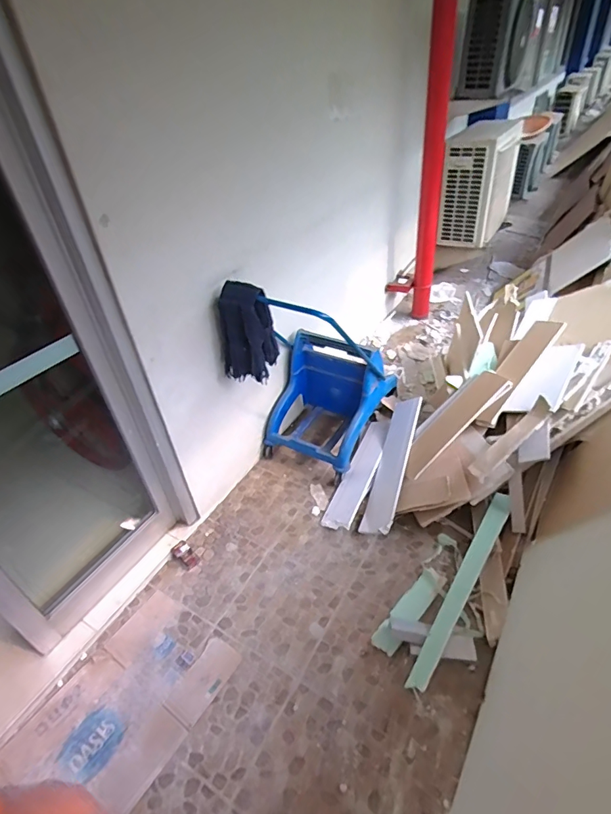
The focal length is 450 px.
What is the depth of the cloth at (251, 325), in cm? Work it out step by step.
Endpoints: (242, 282), (256, 381)
True size: about 34.9 cm
Size in pixels = sqrt((256 - 242)^2 + (381 - 282)^2) = 100 px
Distance from the camera = focal length * true size / size in pixels = 450 * 34.9 / 100 = 157.1 cm
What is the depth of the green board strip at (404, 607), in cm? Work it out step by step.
Endpoints: (437, 573), (379, 649)
True size: about 32.2 cm
Size in pixels = sqrt((437 - 379)^2 + (649 - 573)^2) = 96 px
Distance from the camera = focal length * true size / size in pixels = 450 * 32.2 / 96 = 150.9 cm
